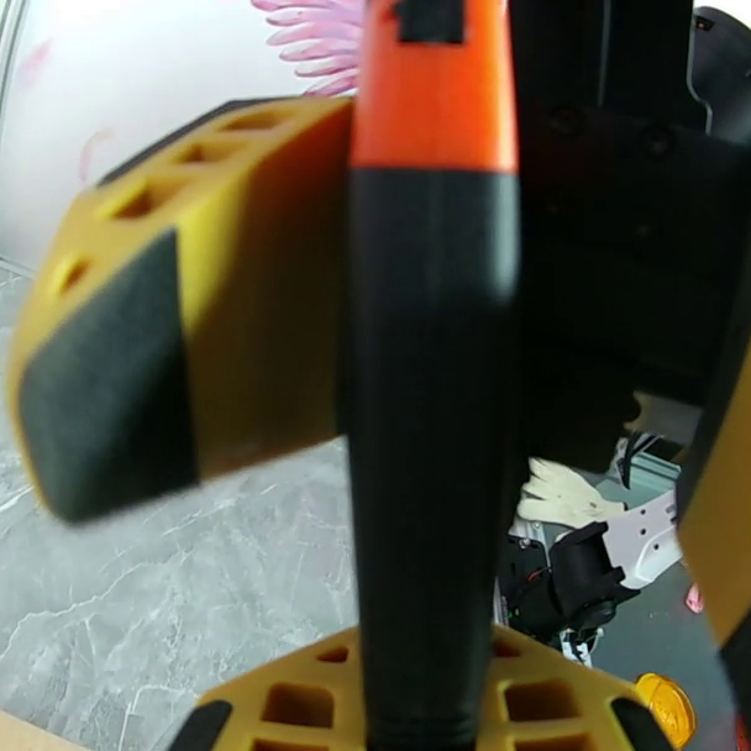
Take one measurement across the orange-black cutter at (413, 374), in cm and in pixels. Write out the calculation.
Real span ≈ 1.5 cm
Endpoints: (350, 374), (516, 376)
Span in pixels = √((516 − 350)² + (376 − 374)²) = 166 px
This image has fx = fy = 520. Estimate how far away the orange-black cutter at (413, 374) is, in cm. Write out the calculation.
Distance = focal length × real span ÷ span in pixels = 520 × 1.5 ÷ 166 = 4.7 cm
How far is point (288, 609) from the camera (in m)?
0.396
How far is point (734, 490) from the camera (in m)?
0.050
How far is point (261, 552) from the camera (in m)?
0.419
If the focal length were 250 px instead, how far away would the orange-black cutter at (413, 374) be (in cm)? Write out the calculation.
Distance = focal length × real span ÷ span in pixels = 250 × 1.5 ÷ 166 = 2.3 cm
